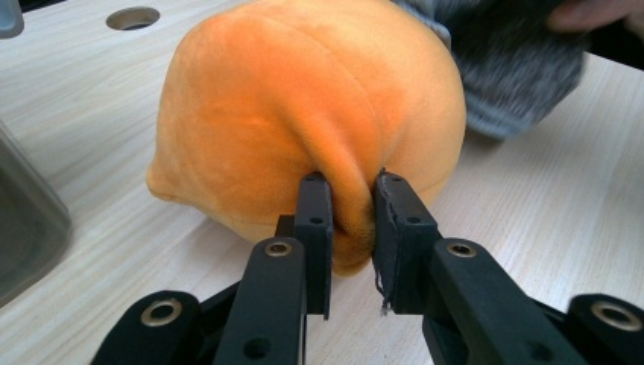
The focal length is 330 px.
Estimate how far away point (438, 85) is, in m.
0.12
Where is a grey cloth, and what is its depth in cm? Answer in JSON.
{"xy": [520, 61], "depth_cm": 16.6}
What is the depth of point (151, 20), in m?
0.33
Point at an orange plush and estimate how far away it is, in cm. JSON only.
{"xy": [312, 87], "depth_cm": 9.2}
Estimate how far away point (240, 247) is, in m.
0.17
